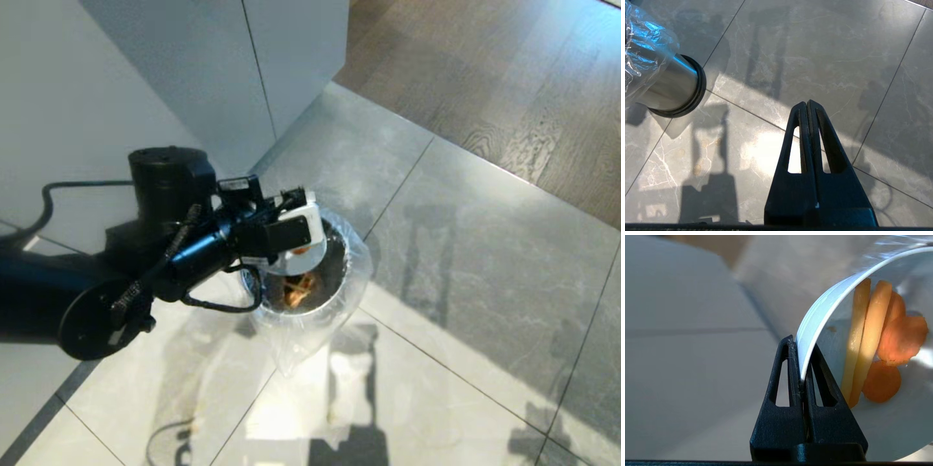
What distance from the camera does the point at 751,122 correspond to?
0.67m

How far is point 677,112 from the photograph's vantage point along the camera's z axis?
687 millimetres

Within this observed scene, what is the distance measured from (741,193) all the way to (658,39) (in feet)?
1.53

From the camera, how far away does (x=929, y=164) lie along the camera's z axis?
1.879ft

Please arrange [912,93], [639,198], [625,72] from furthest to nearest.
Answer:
[639,198] → [912,93] → [625,72]

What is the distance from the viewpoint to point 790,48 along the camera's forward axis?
2.284 feet

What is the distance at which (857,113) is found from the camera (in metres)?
0.63

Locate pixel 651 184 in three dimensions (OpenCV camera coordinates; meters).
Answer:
(-0.408, 0.221, 0.680)

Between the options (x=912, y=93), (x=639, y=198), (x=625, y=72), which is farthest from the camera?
(x=639, y=198)

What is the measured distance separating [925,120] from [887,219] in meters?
0.31

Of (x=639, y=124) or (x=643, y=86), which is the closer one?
(x=643, y=86)

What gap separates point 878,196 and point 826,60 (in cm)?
44.5

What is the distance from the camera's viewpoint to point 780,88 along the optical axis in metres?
0.68

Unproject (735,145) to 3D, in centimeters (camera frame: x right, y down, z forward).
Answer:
(-13.7, 9.7, 66.4)

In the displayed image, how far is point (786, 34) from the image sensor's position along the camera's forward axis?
2.321 feet

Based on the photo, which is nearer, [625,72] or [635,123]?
[625,72]

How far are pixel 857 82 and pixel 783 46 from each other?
10.80 inches

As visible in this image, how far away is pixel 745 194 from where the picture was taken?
633 millimetres

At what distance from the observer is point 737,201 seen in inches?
24.90

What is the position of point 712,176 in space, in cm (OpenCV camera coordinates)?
(-20.7, 19.0, 65.7)

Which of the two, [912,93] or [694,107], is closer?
[912,93]

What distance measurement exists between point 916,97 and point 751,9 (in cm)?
62.6

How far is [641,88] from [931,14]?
0.87 m
